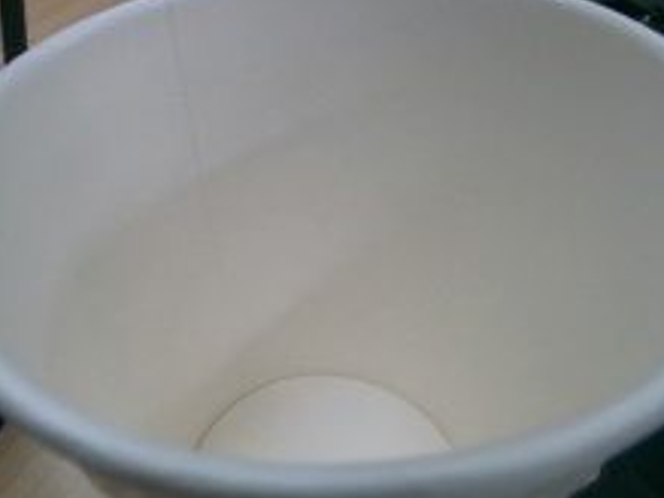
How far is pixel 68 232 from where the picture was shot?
3.25 inches

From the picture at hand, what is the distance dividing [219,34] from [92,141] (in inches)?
0.90

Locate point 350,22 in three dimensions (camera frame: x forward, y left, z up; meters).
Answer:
(0.091, -0.002, 0.031)

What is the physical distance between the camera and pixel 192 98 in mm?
91

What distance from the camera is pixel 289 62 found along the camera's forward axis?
0.305ft

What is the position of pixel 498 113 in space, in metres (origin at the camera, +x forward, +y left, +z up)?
(0.090, -0.022, 0.018)

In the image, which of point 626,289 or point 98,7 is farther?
point 98,7

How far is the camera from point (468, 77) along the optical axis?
0.091 m

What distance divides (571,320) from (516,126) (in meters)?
0.026

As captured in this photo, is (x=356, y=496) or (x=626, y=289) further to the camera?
(x=626, y=289)

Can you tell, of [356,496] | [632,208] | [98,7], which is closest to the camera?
[356,496]

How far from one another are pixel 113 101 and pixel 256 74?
20mm

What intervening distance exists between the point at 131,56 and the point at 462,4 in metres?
0.044

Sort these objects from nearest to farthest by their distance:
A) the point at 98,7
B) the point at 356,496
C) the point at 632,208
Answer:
the point at 356,496, the point at 632,208, the point at 98,7

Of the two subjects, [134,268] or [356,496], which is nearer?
[356,496]

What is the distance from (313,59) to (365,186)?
0.069ft

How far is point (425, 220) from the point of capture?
0.103 metres

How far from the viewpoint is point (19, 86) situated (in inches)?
3.00

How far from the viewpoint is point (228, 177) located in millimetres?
98

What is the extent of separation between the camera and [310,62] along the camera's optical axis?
93mm

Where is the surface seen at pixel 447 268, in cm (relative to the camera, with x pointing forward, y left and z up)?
(10.4, -1.7, -0.3)

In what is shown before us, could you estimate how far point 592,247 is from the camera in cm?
8.3
